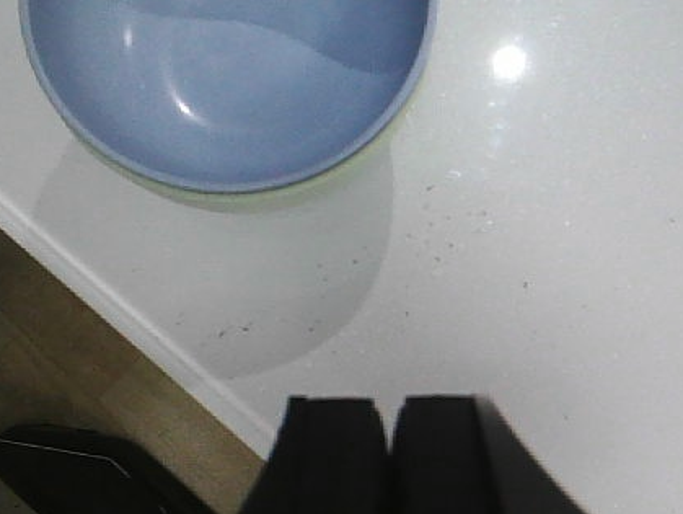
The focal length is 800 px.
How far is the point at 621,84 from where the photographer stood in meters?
0.332

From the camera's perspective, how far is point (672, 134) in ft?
1.062

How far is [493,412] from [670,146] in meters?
0.251

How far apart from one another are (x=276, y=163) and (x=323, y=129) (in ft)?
0.073

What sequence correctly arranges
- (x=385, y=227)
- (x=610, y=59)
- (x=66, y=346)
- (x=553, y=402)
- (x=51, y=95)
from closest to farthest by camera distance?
(x=51, y=95), (x=553, y=402), (x=385, y=227), (x=610, y=59), (x=66, y=346)

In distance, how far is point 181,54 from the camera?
0.315m

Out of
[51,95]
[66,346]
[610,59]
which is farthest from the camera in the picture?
[66,346]

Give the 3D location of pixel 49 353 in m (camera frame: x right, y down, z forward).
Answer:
(-0.378, 0.124, 1.068)

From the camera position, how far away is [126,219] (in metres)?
0.318

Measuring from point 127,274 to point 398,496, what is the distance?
23.5cm

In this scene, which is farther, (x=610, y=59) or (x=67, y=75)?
(x=610, y=59)

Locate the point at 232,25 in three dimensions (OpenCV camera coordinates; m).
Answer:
(-0.043, -0.092, 0.320)

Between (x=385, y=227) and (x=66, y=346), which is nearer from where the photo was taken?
(x=385, y=227)

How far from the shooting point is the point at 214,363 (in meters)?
0.299

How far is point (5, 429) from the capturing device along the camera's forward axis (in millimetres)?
1039

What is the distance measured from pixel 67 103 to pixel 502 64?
6.91 inches

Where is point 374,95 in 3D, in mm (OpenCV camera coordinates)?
(12, -59, 293)

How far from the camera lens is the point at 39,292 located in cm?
109.5

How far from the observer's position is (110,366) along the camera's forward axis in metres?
1.059

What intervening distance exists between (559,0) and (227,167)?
0.165m

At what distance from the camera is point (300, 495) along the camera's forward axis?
9.0cm

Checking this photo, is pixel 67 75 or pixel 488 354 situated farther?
pixel 488 354
